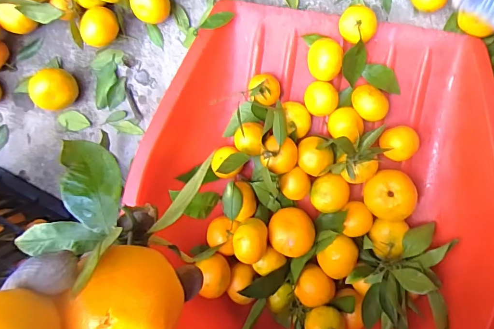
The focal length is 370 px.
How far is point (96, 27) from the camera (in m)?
0.538
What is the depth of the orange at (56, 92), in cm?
57.8
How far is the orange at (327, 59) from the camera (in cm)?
51.8
